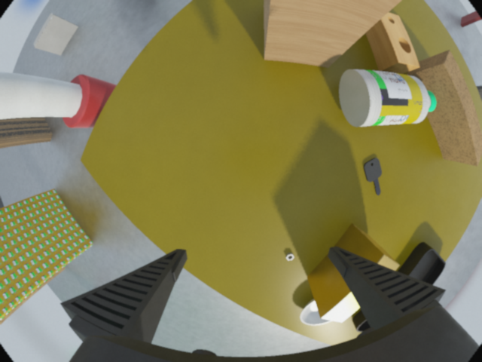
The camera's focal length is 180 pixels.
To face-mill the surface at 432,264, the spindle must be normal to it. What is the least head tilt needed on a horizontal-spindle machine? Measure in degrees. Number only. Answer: 89
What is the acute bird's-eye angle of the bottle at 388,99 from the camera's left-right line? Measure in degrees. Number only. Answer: 11
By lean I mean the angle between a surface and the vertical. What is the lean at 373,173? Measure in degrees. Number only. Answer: 90
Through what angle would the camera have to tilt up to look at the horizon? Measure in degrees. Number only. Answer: 77
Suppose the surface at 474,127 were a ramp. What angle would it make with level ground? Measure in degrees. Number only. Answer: 1
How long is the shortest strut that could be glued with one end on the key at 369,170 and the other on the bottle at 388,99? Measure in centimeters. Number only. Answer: 4.6
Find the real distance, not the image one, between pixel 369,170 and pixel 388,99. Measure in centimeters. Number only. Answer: 9.8
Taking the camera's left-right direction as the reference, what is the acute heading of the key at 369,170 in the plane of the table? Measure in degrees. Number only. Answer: 63
